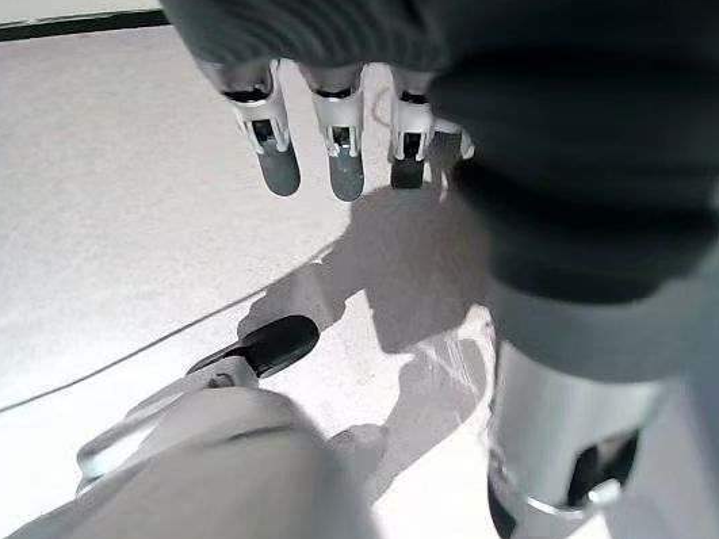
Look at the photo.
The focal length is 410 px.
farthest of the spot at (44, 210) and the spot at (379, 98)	The spot at (379, 98)
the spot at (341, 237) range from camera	67 centimetres
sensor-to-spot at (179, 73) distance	66 centimetres
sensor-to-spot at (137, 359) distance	57 centimetres
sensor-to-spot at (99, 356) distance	56 centimetres
